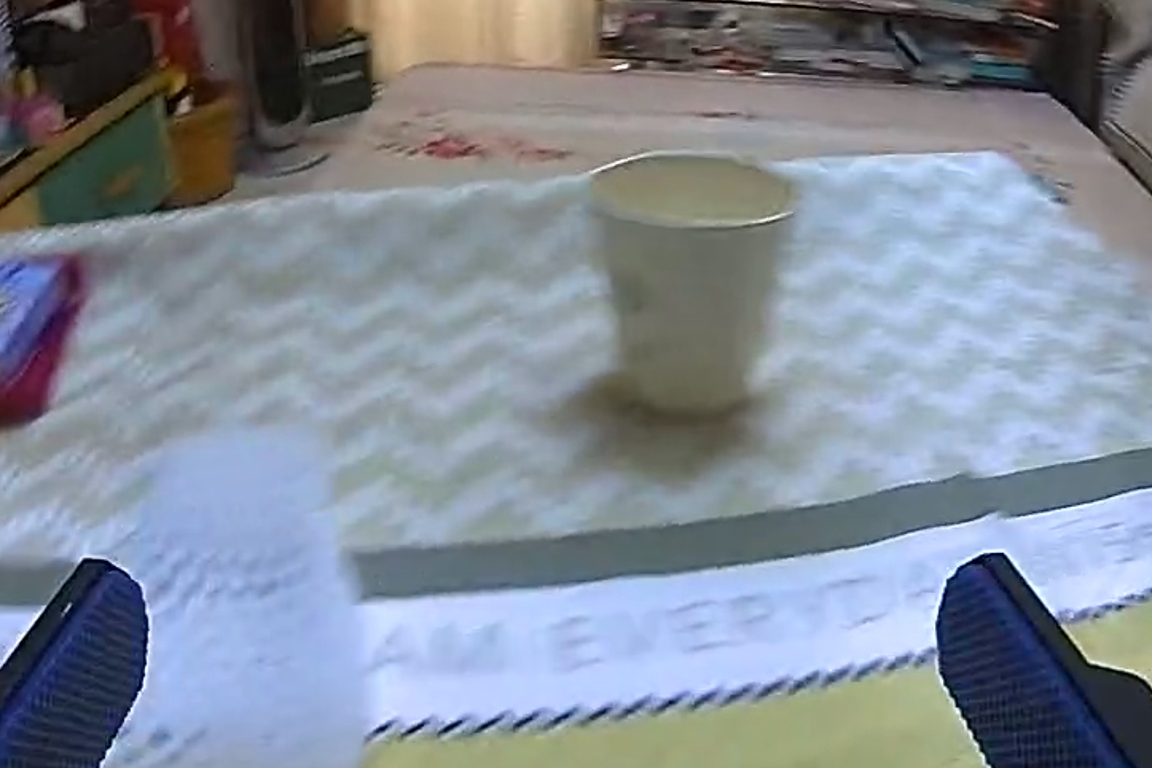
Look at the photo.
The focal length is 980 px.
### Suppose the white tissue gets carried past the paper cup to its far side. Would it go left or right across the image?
right

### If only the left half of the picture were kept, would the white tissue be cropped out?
no

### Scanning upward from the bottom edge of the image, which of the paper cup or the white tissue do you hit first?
the white tissue

